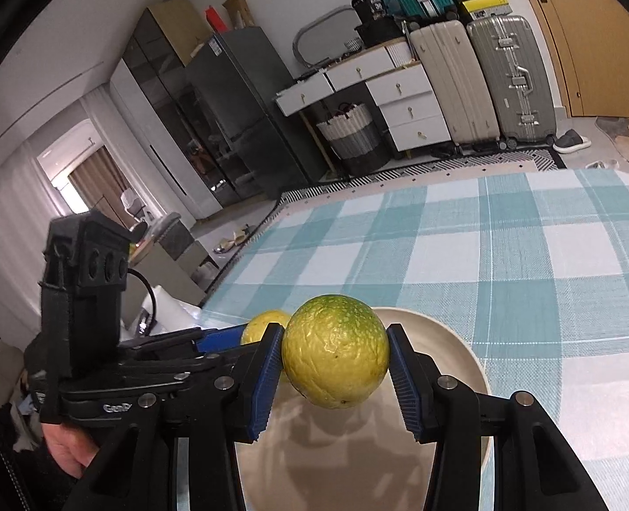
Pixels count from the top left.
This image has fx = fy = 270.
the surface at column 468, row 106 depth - 45.0in
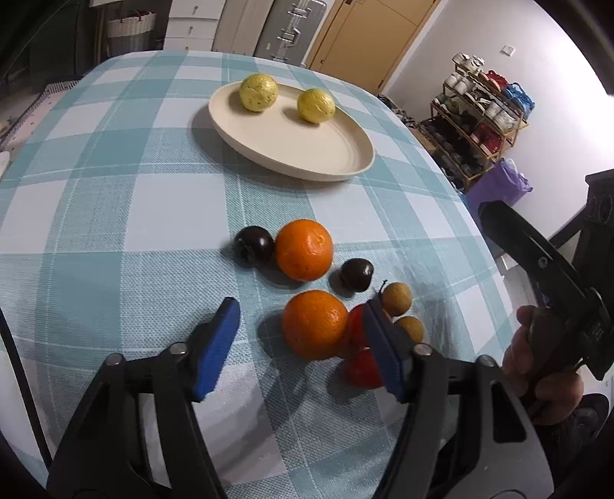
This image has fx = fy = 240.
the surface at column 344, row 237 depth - 8.7in
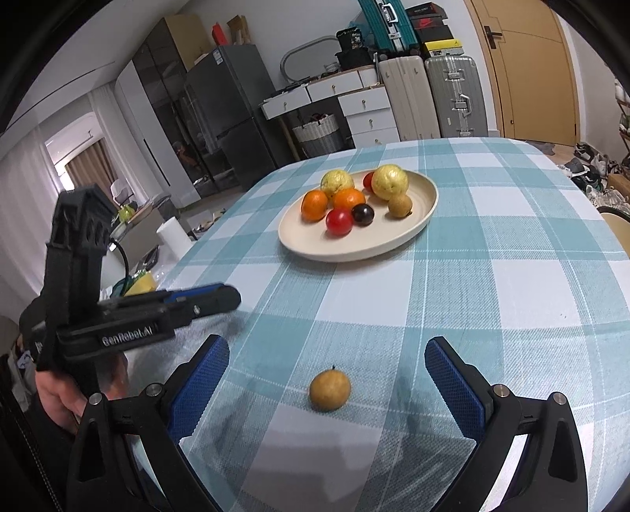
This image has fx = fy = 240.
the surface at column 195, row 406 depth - 2.8in
